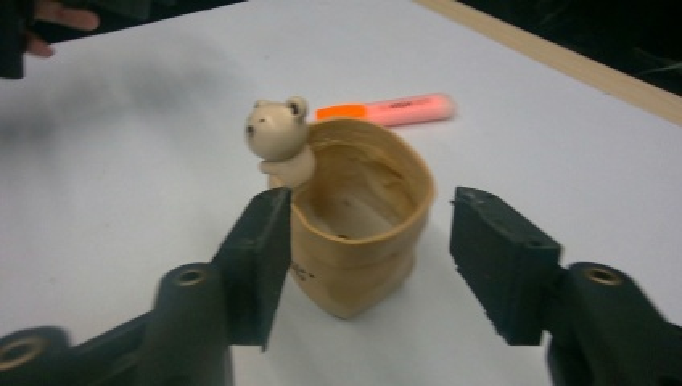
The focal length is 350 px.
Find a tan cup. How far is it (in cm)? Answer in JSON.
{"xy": [361, 205], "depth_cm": 19.9}
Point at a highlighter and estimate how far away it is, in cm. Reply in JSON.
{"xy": [425, 108], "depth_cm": 29.3}
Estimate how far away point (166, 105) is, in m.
0.316
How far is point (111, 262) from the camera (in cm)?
20.9
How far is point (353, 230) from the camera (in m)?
0.195
